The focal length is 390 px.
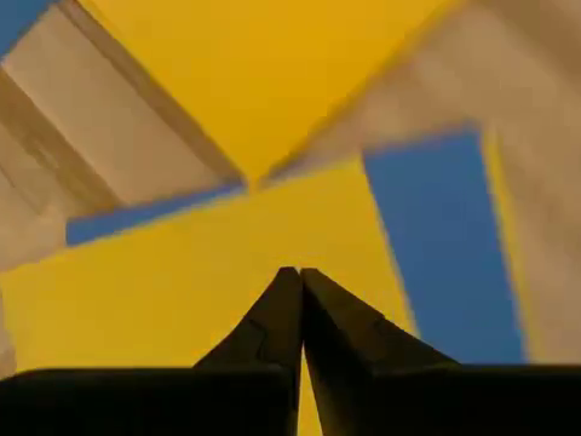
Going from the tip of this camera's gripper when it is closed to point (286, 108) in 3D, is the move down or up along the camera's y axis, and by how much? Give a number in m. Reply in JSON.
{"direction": "up", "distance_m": 0.097}

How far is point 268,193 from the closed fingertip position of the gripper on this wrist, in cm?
17.8

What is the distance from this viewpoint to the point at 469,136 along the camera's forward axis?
26.9cm

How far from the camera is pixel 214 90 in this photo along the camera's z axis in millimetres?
288

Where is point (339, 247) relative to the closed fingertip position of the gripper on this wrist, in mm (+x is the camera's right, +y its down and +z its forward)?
(29, 2, 165)

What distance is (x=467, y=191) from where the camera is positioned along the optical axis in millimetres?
266

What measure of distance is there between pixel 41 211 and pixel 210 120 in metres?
0.159

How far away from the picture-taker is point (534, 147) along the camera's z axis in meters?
0.264

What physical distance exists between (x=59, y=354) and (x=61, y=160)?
0.509ft

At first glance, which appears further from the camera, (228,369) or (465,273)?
(465,273)

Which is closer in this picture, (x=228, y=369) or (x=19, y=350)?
(x=228, y=369)

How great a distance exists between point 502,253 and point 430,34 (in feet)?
0.508

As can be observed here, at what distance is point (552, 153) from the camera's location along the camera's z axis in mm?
263

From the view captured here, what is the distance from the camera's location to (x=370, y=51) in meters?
0.275

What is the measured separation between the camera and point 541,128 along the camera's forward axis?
0.867 ft

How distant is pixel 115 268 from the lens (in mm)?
296

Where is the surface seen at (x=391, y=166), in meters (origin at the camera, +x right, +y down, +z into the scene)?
(0.068, -0.035, 0.273)

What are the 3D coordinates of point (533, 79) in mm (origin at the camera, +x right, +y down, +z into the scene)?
(159, -91, 266)

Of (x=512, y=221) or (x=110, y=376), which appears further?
(x=512, y=221)

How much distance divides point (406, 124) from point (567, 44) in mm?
112

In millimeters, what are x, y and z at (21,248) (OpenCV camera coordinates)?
(-222, 25, 310)

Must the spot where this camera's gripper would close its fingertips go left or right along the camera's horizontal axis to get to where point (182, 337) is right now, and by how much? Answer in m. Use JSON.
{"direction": "left", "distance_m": 0.085}

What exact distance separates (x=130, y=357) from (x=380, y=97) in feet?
0.872

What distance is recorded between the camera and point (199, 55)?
29.0 centimetres

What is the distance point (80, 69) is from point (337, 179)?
22.5cm
